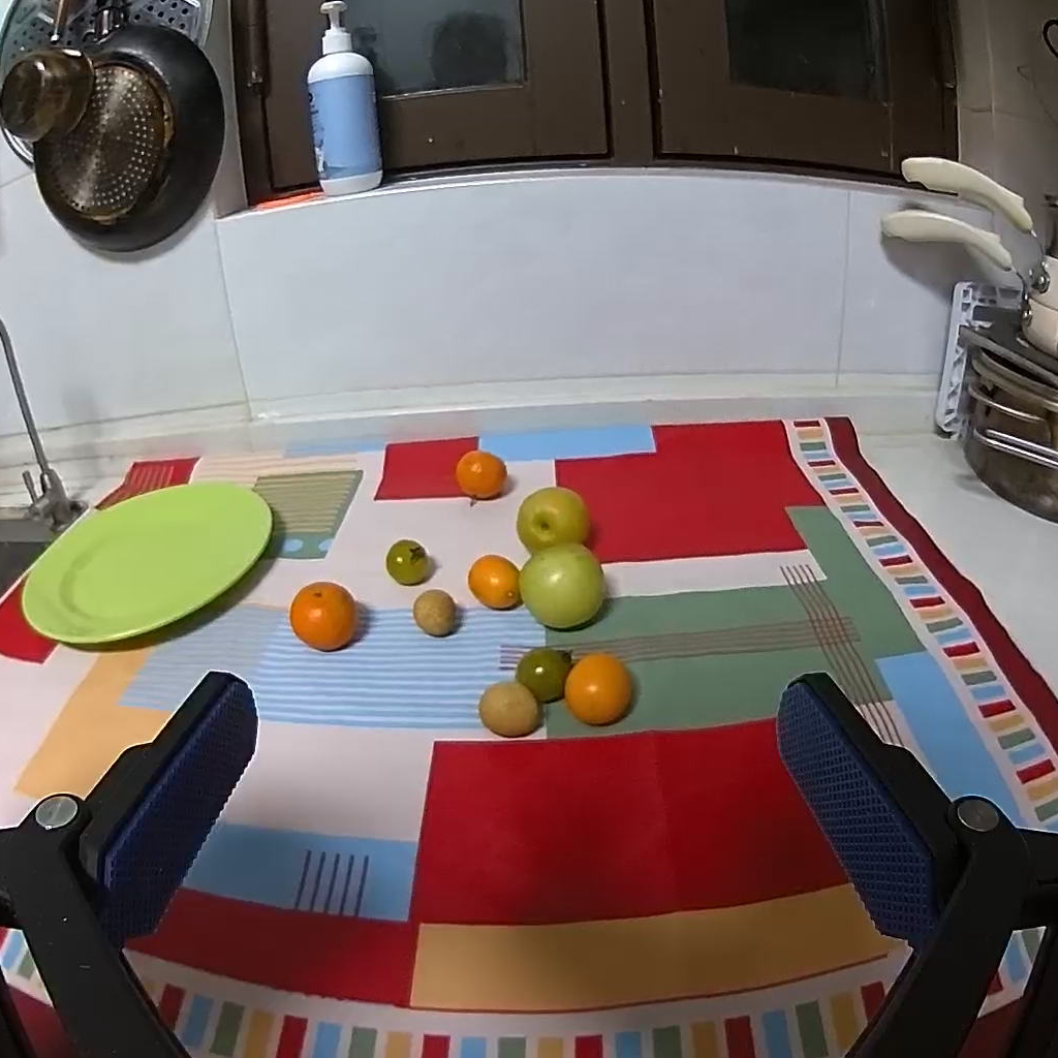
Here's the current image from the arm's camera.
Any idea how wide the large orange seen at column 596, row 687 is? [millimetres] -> approx. 33 mm
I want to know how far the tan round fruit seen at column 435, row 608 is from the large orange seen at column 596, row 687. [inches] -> approx. 4.5 in
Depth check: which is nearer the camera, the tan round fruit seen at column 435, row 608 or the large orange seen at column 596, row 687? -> the large orange
